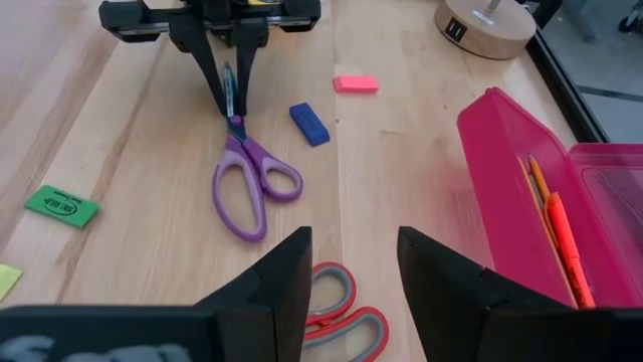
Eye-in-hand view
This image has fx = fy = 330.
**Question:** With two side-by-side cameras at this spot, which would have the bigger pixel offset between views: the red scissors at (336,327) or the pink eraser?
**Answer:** the red scissors

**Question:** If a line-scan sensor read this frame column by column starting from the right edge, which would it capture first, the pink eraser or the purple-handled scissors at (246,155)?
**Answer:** the pink eraser

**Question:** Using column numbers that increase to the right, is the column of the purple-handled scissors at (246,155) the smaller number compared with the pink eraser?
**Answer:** yes

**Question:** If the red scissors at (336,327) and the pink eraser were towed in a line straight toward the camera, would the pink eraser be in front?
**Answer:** no

